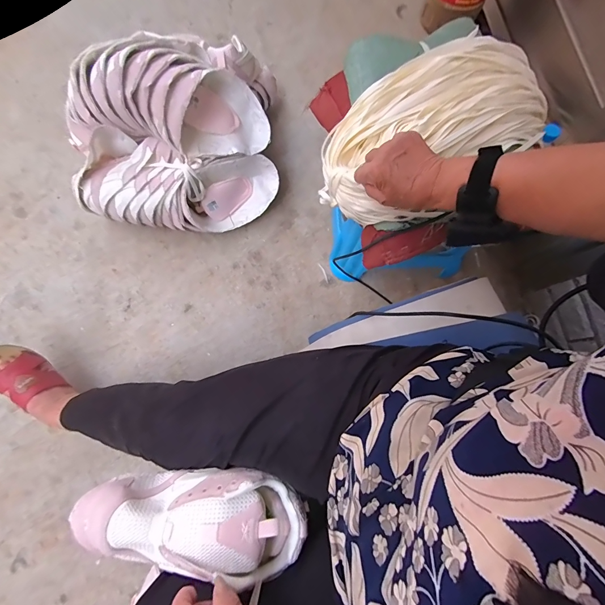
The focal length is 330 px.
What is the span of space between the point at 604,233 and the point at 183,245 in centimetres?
75.6

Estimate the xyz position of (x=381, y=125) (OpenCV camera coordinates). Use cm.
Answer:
(11.2, -25.2, 47.2)

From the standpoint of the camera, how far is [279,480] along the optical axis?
399 millimetres

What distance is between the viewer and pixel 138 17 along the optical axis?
962 mm

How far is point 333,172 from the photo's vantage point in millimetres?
488

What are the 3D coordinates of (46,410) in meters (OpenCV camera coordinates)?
(-0.469, 0.198, 0.608)

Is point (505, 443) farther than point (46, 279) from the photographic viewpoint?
No

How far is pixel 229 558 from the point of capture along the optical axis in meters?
0.340

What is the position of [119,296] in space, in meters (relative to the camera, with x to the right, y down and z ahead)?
(-0.426, -0.014, 0.773)

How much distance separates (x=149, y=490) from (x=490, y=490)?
0.362m

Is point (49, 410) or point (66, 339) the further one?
point (66, 339)

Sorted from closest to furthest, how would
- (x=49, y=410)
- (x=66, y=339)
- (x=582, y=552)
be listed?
(x=582, y=552)
(x=49, y=410)
(x=66, y=339)

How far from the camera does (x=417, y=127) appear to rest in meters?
0.458

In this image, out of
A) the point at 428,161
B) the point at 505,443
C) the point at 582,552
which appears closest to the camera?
the point at 582,552

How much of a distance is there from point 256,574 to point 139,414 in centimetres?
23.7

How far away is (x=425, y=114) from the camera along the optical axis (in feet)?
1.526

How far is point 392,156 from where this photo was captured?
0.364 metres

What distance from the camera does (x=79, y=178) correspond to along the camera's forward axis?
2.242ft

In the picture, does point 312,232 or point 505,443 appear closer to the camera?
point 505,443

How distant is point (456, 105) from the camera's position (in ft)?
1.554

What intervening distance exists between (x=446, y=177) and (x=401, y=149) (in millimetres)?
60

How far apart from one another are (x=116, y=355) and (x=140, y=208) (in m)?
0.326

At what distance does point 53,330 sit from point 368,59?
33.51 inches
